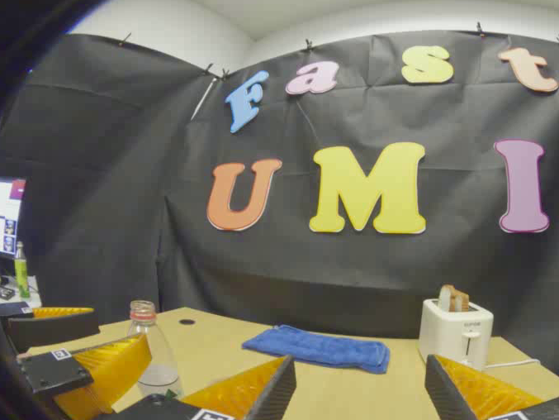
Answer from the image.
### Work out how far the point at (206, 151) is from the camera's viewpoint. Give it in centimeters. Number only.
117.6

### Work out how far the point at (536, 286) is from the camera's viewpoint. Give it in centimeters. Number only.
40.4

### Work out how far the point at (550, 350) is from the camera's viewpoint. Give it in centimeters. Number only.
31.1

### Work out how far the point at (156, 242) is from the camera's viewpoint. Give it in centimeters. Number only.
110.3

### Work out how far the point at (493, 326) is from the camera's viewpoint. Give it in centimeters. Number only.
47.5

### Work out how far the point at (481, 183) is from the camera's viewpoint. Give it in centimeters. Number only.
53.5

